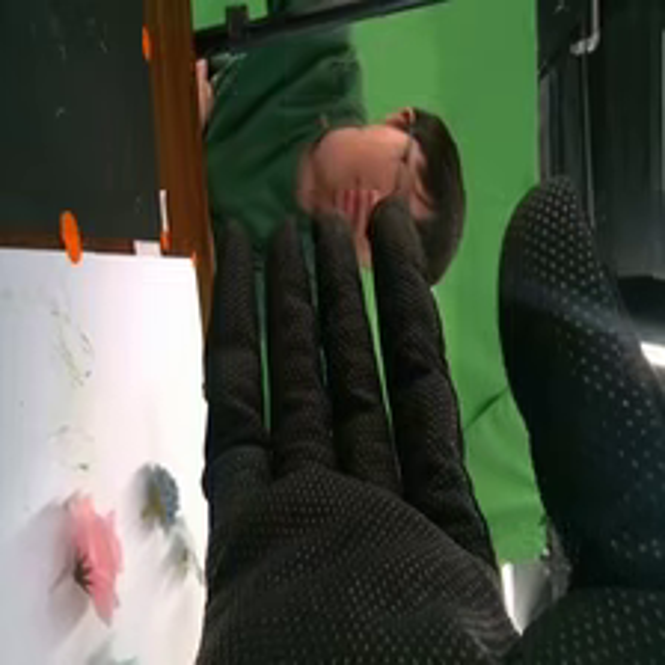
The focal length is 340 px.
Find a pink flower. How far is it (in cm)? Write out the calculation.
Location: (99, 556)
Edge pixels: (76, 560), (121, 556)
Size in the image = sqrt((121 - 76)^2 + (560 - 556)^2) = 45 px
Real size ≈ 2.7 cm
Depth = focal length * real size / size in the image = 340 * 2.7 / 45 = 20.4 cm
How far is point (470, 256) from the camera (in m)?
1.378
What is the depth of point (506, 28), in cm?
138.2
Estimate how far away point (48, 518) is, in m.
0.201
